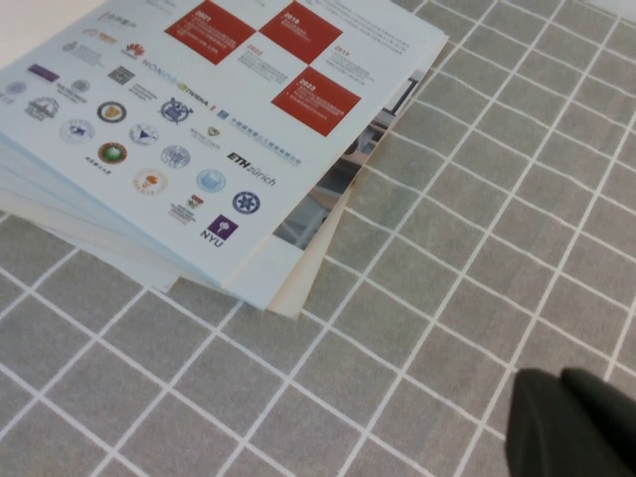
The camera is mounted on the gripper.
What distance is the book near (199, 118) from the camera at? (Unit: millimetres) The camera is 392 millimetres from the book near (199, 118).
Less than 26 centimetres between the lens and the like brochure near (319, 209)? no
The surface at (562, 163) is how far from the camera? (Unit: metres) Roughly 0.426 metres from the viewpoint.
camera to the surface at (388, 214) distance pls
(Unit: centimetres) About 38.4 centimetres from the camera.
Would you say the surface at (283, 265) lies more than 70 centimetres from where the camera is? no
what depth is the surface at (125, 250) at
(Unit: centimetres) It's roughly 34.6 centimetres from the lens.
